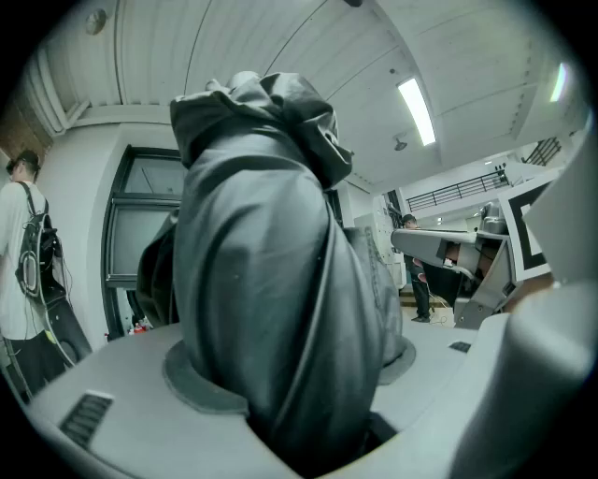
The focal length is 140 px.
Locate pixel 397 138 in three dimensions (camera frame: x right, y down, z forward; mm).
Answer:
(1408, -1431, 1482)

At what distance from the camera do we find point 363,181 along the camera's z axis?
3078 millimetres

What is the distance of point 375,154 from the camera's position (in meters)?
2.14

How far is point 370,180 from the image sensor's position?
309.8 centimetres

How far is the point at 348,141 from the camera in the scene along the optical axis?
185.2 centimetres

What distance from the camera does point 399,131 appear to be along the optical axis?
4.907ft

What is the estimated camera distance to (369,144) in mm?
1880

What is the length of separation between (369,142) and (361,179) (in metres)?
1.25

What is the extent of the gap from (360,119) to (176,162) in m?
2.40

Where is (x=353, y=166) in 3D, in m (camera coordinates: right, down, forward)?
(1.136, -1.488, 2.557)

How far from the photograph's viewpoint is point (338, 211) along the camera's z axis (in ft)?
9.33

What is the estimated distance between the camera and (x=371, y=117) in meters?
1.35

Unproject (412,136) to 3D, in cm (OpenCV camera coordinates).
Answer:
(177.8, -161.5, 151.5)

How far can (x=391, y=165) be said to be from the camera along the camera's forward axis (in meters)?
2.40

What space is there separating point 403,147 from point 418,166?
1.42 meters
